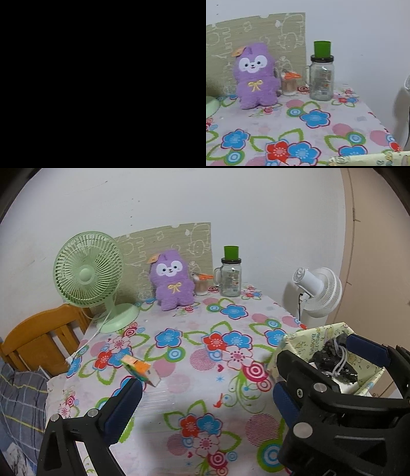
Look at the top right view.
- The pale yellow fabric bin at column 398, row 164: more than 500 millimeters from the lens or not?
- No.
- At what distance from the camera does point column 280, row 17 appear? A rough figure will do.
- ~609 millimeters.
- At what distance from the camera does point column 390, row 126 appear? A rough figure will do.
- ~874 millimeters.
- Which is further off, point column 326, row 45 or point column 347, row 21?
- Point column 347, row 21.
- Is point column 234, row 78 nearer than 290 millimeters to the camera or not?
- No.
